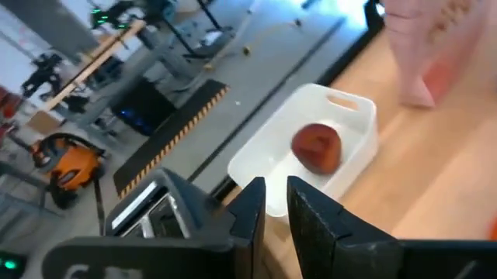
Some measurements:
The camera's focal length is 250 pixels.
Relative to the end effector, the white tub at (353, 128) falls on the right.
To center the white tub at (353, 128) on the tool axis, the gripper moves 15 cm to the right and 6 cm down.
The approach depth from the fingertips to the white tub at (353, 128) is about 28 cm.
